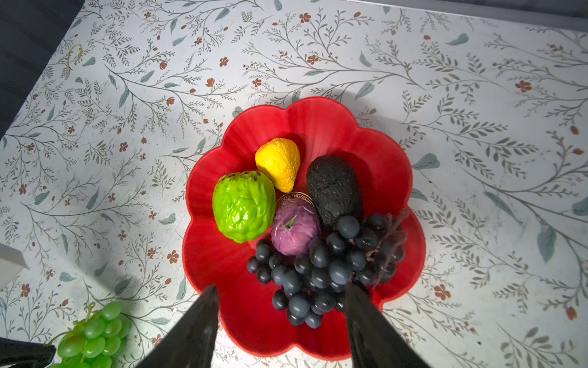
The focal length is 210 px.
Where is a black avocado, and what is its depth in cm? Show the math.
Location: (331, 178)
Edge pixels: (311, 197), (358, 184)
Apparent size = √((358 - 311)² + (197 - 184)²) = 49 px
True size ≈ 5.0 cm
Depth = focal length · true size / apparent size = 210 · 5.0 / 49 = 21.4 cm
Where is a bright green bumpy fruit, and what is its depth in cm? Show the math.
Location: (243, 197)
Edge pixels: (239, 172), (250, 240)
Apparent size = √((250 - 239)² + (240 - 172)²) = 69 px
True size ≈ 6.9 cm
Depth = focal length · true size / apparent size = 210 · 6.9 / 69 = 21.0 cm
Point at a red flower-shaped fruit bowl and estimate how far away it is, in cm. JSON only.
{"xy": [317, 121], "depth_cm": 24.8}
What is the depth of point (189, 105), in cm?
33.4
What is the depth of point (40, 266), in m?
0.32
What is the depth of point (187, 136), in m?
0.32
